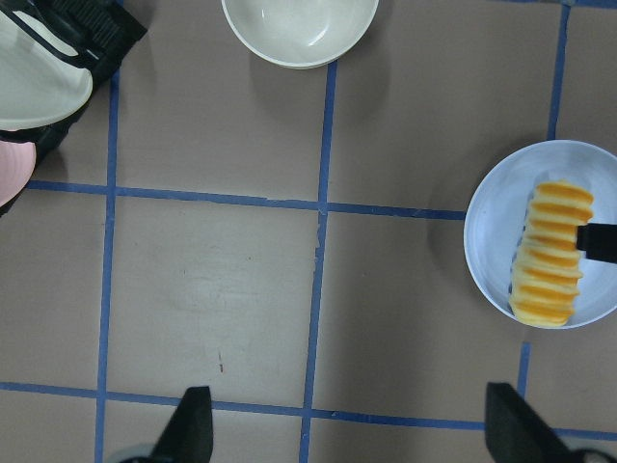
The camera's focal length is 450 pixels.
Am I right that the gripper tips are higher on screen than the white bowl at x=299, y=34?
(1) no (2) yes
1

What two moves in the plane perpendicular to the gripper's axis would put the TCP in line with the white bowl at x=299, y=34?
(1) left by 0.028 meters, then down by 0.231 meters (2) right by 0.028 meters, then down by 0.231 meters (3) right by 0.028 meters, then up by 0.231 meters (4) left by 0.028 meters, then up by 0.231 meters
4

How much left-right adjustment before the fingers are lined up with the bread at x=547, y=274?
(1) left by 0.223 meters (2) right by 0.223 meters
2

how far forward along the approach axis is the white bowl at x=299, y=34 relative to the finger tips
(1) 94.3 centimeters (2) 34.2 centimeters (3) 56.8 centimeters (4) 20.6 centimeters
2

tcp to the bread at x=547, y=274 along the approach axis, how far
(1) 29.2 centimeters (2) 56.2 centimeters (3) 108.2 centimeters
1

